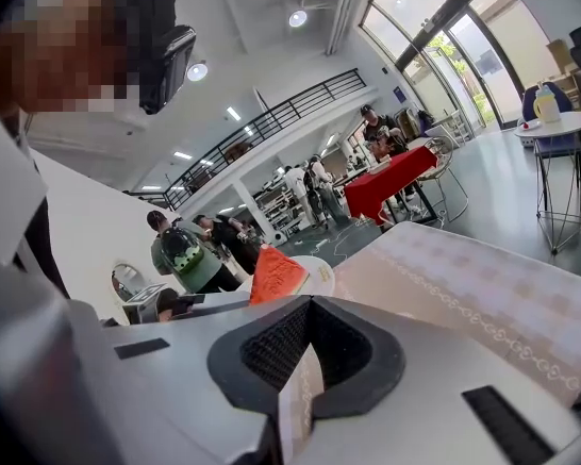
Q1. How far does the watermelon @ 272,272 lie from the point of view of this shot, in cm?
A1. Estimated at 17.5 cm.

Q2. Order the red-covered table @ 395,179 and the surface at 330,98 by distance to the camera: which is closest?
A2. the red-covered table @ 395,179

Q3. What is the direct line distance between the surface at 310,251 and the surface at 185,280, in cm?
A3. About 197.7 cm.

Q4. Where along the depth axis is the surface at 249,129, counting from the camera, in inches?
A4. Close to 173.5 in.

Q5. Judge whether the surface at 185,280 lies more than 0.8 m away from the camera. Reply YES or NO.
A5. YES.

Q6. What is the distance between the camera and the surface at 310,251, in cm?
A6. Roughly 287.0 cm from the viewpoint.

